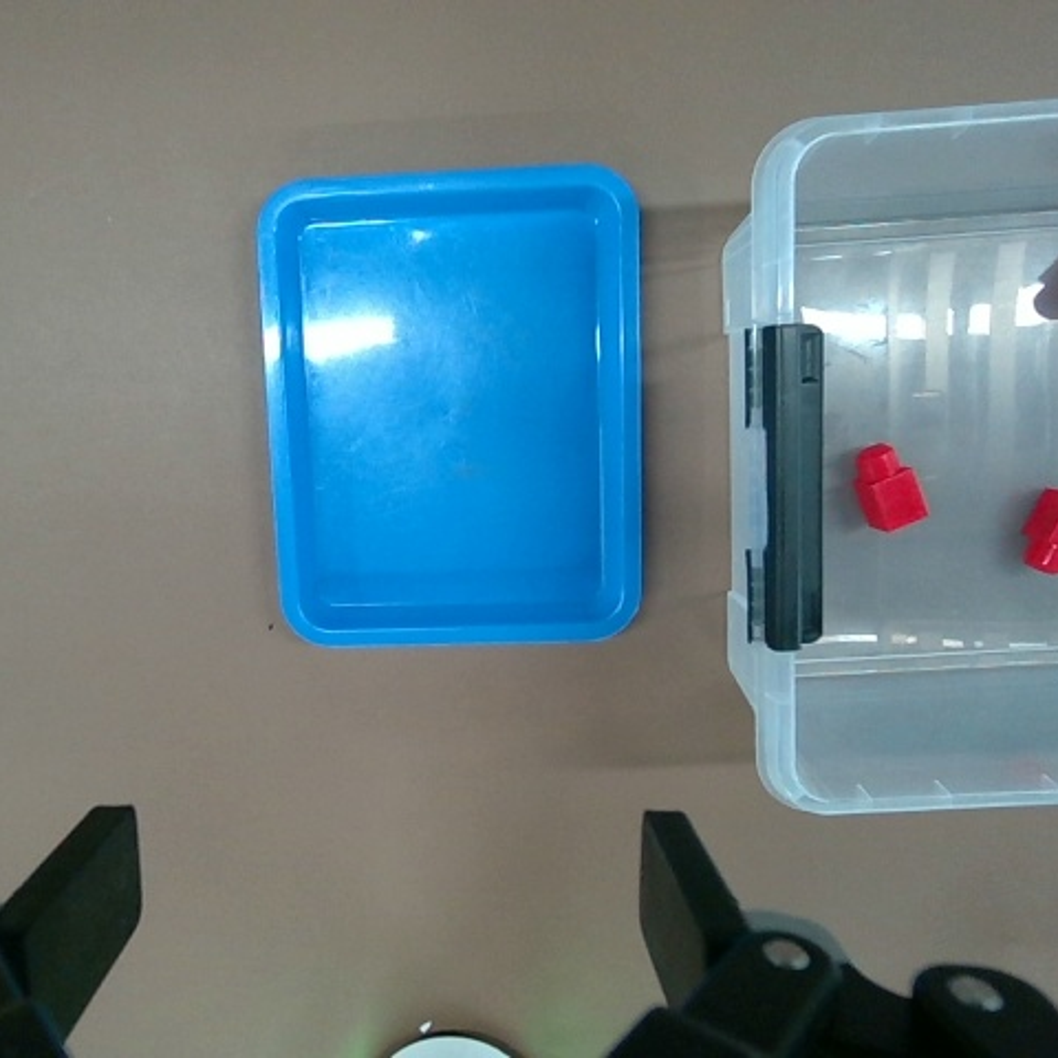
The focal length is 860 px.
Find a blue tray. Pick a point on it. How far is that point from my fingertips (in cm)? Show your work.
Where the fingertips would meet: pixel (389, 861), depth ~ 16.4 cm
Blue tray: pixel (455, 622), depth ~ 64.4 cm
Ahead = object depth - fingertip depth = 64.4 - 16.4 = 48.0 cm
Right of the fingertips ~ 1.9 cm
Down from the fingertips ~ 0.1 cm
Straight-line distance = sqrt(ahead**2 + right**2 + down**2) = sqrt(48.0**2 + 1.9**2 + 0.1**2) = 48.0 cm
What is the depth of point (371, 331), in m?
0.629
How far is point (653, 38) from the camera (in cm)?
59.2
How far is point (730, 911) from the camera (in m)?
0.116
